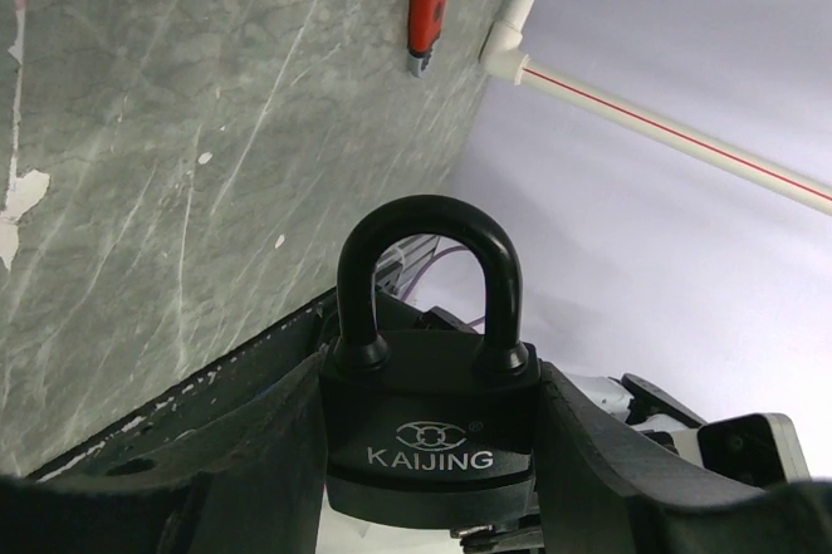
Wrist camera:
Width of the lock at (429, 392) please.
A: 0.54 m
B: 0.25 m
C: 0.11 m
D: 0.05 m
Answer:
D: 0.05 m
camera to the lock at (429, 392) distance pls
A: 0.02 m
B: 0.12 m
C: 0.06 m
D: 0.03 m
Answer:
B: 0.12 m
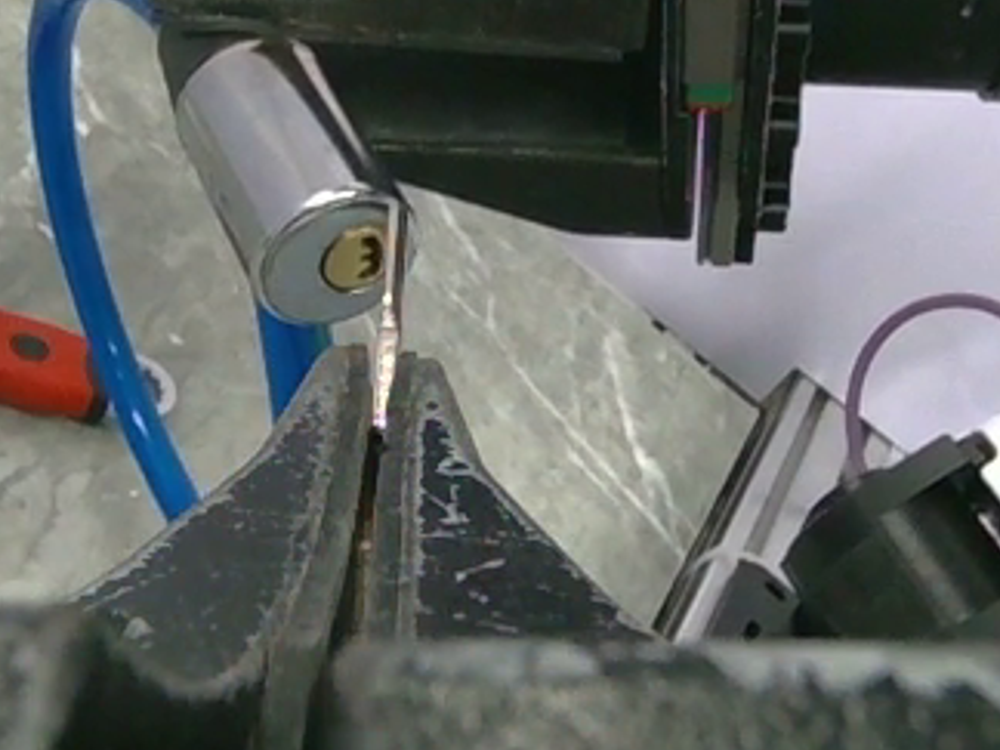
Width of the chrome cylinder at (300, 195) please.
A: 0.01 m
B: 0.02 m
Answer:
B: 0.02 m
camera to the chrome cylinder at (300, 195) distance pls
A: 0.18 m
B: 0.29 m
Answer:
A: 0.18 m
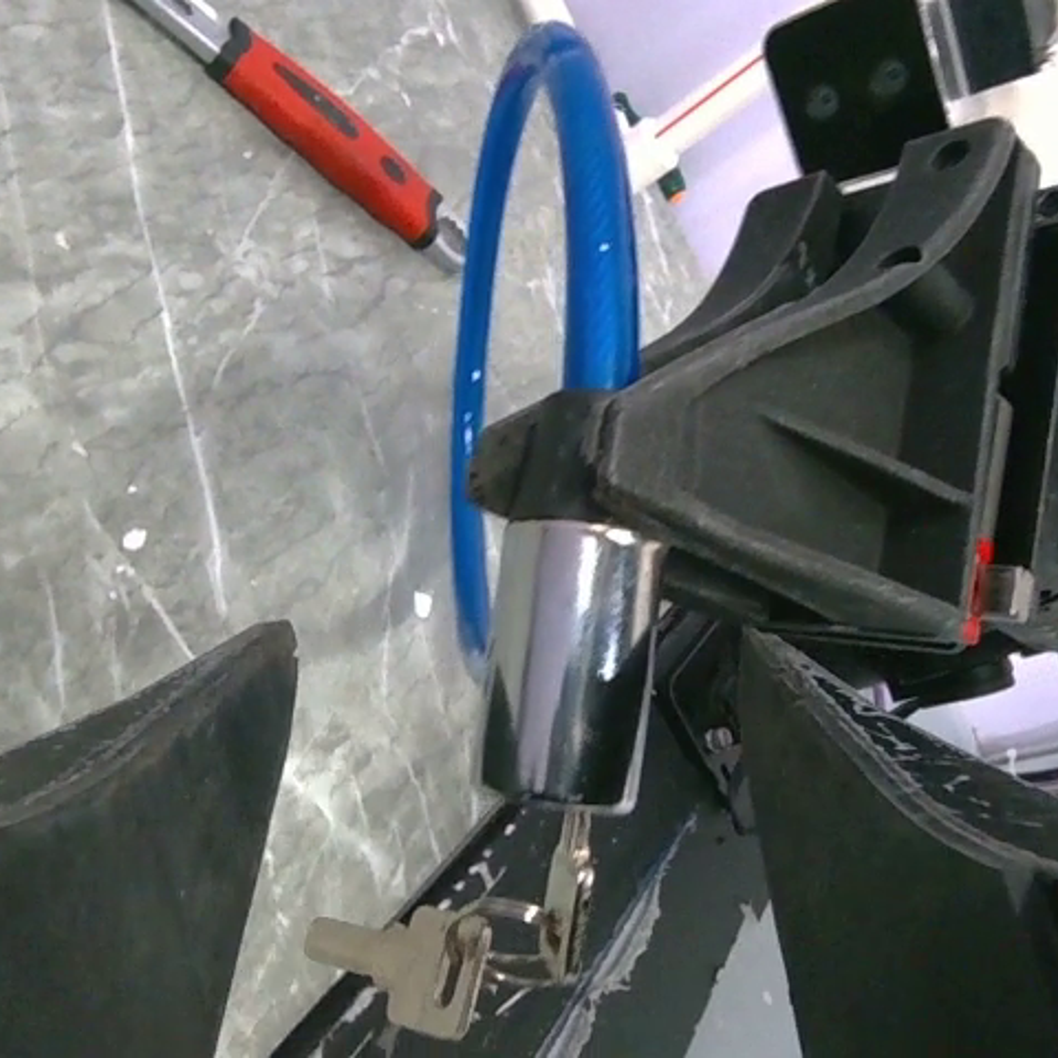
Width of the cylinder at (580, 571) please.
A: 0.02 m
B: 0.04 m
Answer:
A: 0.02 m
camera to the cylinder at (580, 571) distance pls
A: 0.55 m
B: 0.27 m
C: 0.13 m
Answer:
C: 0.13 m
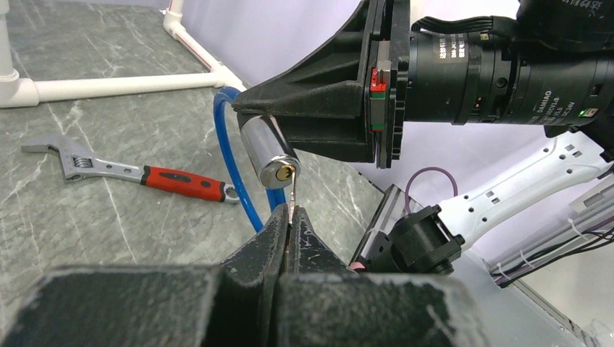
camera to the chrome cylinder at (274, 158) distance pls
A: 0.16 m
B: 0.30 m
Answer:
A: 0.16 m
